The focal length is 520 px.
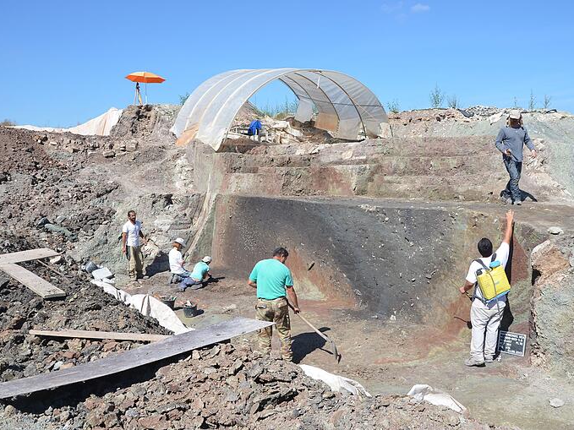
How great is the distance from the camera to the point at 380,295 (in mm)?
7327

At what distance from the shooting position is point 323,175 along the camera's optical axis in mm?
10574

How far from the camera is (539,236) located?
562 centimetres

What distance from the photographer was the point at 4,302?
6.10 m

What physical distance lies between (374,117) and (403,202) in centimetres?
864

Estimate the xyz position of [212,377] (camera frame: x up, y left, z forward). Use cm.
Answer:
(-131, 60, 423)

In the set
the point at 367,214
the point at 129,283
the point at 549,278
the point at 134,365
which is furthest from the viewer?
the point at 129,283

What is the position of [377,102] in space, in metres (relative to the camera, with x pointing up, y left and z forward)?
(3.44, -2.77, 16.04)

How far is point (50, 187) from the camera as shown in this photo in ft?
38.0

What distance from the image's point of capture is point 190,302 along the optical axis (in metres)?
7.86

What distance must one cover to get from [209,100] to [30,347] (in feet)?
32.2

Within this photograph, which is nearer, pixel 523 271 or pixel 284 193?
pixel 523 271

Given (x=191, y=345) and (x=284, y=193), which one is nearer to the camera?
(x=191, y=345)

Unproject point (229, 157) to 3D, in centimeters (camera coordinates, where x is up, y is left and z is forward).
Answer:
(125, 125, 1137)

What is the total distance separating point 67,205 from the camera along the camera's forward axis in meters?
10.9

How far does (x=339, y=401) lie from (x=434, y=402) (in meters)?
0.90

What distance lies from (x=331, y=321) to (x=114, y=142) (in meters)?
9.01

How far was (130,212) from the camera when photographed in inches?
369

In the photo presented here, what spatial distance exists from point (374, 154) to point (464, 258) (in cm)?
448

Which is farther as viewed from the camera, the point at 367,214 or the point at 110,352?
the point at 367,214

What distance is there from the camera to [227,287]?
9213 mm

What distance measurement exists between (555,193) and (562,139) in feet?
8.03

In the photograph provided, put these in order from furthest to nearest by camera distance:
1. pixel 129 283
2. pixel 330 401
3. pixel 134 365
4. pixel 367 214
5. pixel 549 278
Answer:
pixel 129 283
pixel 367 214
pixel 549 278
pixel 134 365
pixel 330 401
